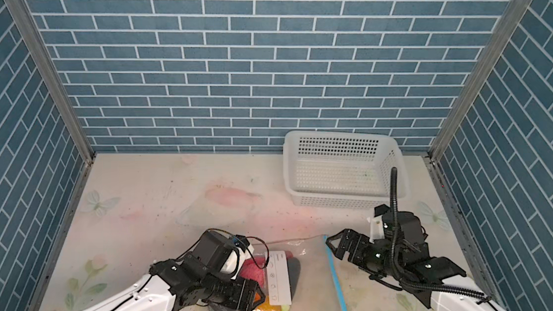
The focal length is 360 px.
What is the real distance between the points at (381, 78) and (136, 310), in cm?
90.1
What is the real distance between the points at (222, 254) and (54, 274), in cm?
56.1
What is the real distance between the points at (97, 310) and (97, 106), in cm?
79.8
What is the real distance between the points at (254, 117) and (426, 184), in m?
0.601
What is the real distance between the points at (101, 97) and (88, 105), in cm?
5.5
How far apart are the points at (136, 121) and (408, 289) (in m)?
0.920
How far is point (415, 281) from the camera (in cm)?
60.5
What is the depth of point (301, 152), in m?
1.190
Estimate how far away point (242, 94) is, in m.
1.085
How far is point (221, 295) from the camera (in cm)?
71.1
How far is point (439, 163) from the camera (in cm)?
128.1
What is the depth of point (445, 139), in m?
1.215
